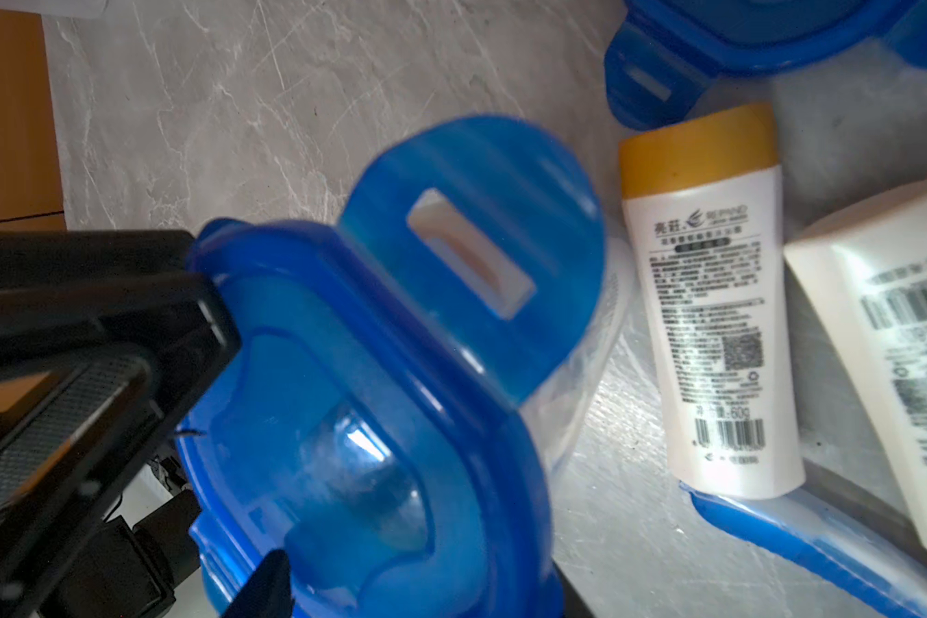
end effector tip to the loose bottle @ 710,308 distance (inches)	4.7
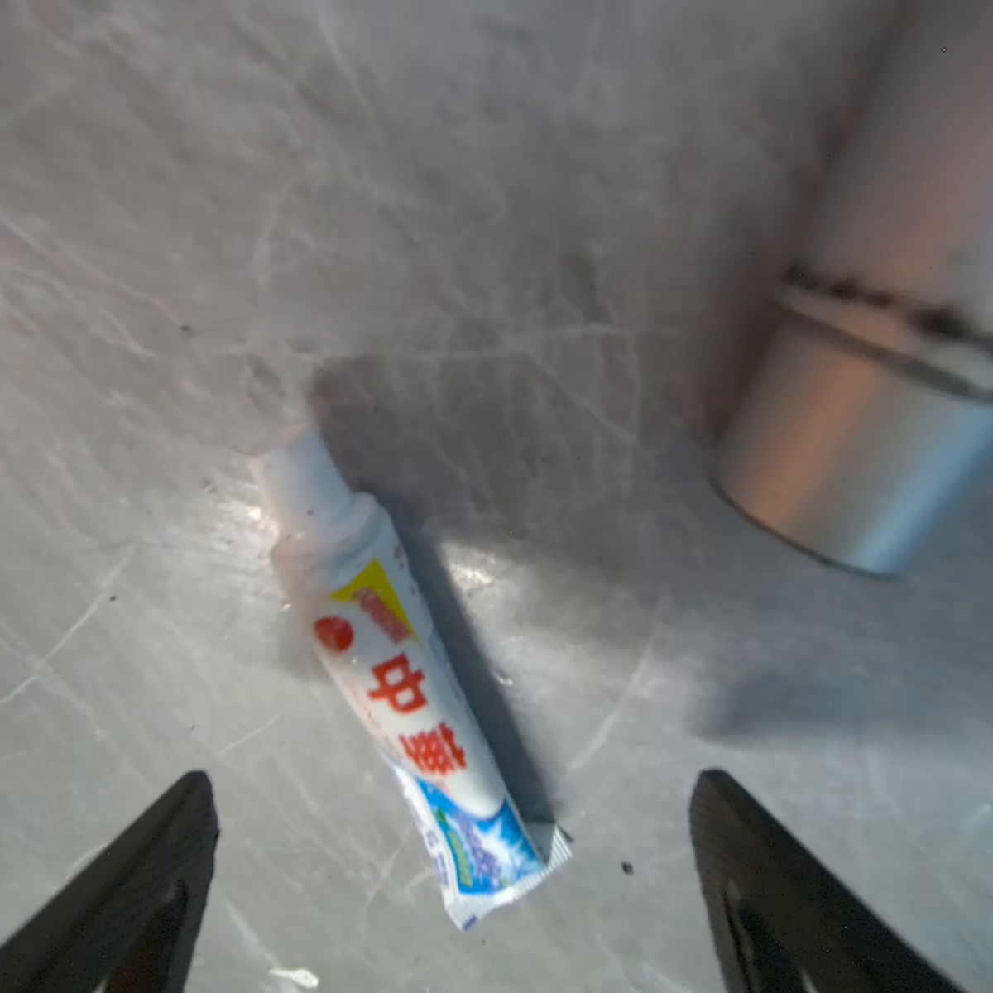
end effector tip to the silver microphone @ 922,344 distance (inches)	3.5
